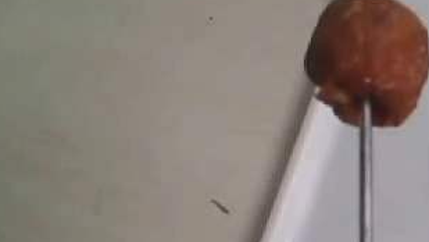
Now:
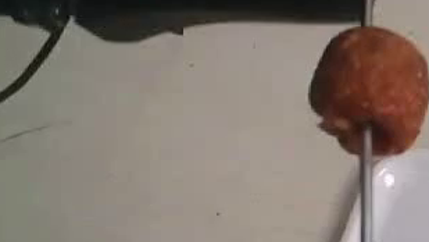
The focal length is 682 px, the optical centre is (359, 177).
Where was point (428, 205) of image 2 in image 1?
out of view
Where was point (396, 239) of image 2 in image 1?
hidden
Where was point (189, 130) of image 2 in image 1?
out of view
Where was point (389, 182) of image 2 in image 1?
out of view
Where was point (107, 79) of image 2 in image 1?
out of view
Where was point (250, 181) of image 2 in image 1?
out of view
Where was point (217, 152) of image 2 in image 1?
out of view
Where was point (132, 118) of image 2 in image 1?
out of view
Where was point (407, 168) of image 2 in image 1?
out of view
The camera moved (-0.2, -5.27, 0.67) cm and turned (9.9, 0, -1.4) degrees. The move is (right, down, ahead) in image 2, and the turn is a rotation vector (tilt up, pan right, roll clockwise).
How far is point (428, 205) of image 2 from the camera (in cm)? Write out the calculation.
Same point in image 1: out of view, so can't triangulate
Depth ≈ 39.8 cm
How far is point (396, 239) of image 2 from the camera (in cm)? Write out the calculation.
Same point in image 1: hidden, so can't triangulate
Depth ≈ 39.2 cm
